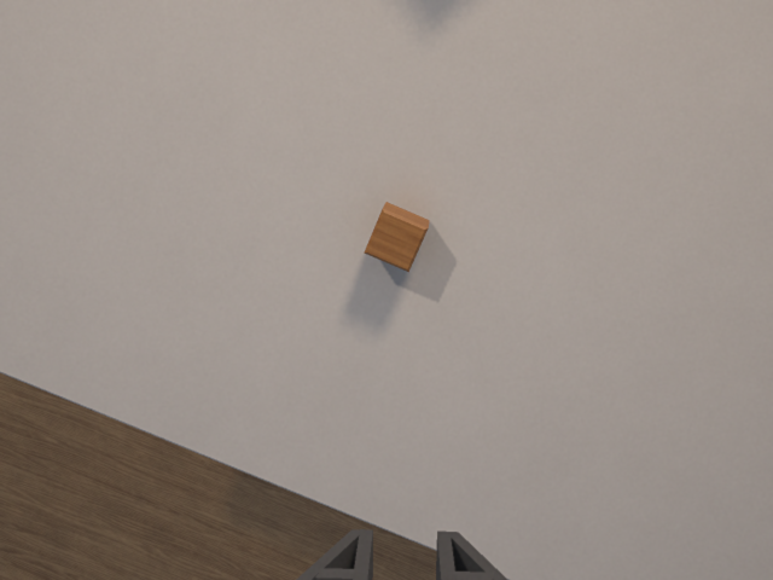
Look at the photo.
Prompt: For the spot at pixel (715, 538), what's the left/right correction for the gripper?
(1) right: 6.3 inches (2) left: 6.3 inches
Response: 1

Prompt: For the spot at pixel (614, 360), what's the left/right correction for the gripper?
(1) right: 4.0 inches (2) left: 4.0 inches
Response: 1

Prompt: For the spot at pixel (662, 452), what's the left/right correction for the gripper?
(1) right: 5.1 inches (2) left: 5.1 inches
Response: 1

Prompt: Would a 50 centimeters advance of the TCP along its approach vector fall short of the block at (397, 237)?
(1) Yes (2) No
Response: 2

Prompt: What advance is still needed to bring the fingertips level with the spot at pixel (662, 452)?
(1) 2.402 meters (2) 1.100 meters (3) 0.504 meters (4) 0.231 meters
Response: 4

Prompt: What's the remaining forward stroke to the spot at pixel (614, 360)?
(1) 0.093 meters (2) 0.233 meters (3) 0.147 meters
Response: 2

